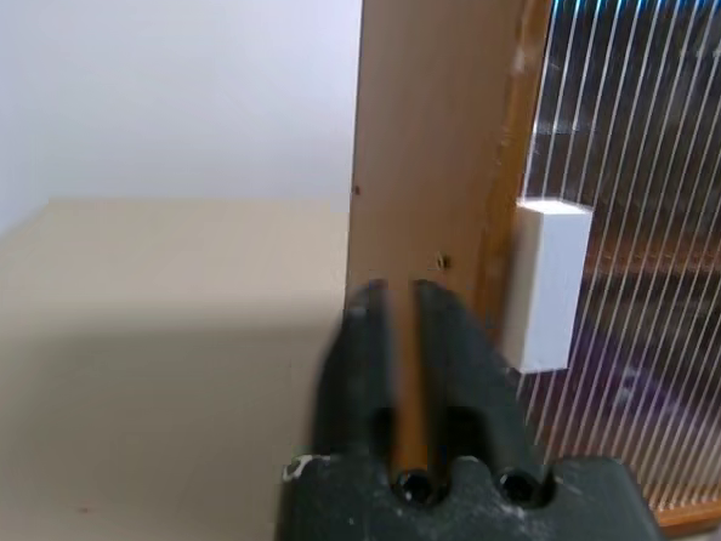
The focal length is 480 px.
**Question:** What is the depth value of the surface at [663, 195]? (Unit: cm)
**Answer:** 15.9 cm

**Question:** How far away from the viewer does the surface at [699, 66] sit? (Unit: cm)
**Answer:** 15.2 cm

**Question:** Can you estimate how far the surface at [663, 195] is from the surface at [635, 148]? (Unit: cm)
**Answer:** 2.4 cm

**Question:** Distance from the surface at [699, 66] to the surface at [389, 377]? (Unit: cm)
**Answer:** 15.5 cm

